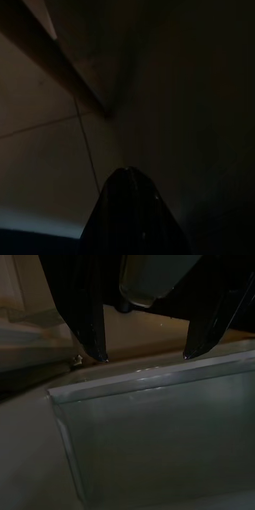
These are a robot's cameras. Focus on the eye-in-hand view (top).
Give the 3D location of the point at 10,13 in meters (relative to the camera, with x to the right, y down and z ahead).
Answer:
(-0.120, -0.117, 0.290)

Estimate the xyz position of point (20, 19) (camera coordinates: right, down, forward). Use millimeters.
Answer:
(-115, -116, 305)

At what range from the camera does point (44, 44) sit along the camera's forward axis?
1.162 feet

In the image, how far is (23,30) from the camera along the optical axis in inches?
12.46

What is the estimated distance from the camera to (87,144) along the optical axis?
63.9cm

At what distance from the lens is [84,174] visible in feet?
2.028

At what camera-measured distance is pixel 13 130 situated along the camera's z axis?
25.79 inches

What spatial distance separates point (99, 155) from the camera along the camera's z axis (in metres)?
0.631

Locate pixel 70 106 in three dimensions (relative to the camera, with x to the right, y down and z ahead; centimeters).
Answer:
(-13.3, -4.7, 66.8)

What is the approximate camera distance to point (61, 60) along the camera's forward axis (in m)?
0.399

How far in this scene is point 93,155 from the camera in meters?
0.631

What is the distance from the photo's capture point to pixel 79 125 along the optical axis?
2.144ft
